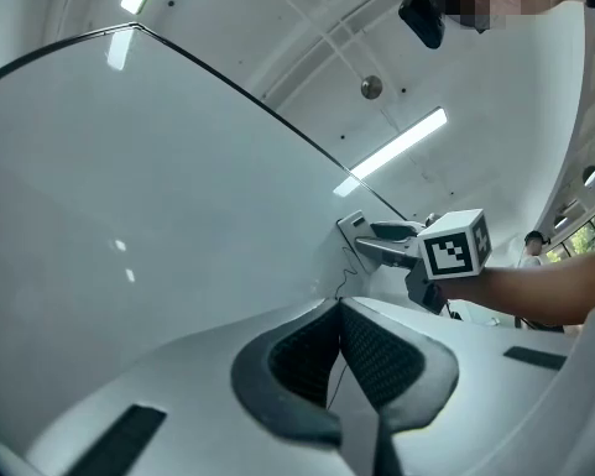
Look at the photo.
Could you estimate how far the surface at (212, 186) is from the camera? Reply in plain English. Measured from the camera, the surface at (212, 186) is 0.207m away.
Is it the case that the squiggle is closer to the camera than the surface at (406, 45)? Return a boolean. Answer "none" if you can't see it. True
